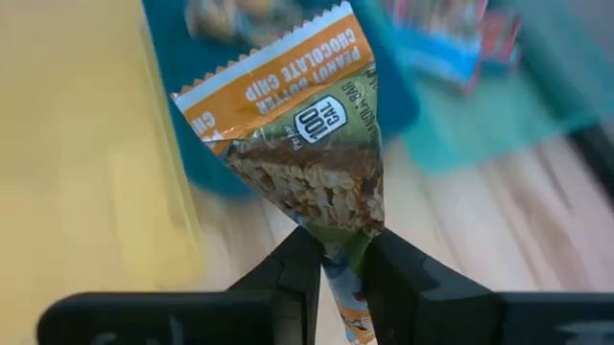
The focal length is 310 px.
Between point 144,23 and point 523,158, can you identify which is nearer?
point 523,158

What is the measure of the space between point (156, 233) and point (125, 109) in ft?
0.435

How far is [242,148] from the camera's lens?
7.5 centimetres

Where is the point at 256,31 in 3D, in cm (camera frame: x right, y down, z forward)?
(-5.3, -14.8, 31.9)

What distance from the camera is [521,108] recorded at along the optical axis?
0.337 meters

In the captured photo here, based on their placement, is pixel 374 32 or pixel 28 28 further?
pixel 28 28

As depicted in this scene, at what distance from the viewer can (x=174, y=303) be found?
3.5 cm

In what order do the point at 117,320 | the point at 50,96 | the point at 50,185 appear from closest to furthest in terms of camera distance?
the point at 117,320
the point at 50,185
the point at 50,96

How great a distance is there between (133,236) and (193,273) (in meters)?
0.062

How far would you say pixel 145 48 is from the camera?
33.5 cm

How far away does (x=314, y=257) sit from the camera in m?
0.076

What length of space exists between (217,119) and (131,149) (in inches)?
10.26

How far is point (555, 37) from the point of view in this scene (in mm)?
315

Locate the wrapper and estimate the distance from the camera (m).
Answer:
(342, 235), 0.085 m

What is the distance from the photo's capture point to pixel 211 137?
0.248 feet

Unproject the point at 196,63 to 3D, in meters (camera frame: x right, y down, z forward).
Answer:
(-0.120, -0.119, 0.331)

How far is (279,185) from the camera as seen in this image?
0.079m

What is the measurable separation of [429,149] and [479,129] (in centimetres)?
6.4
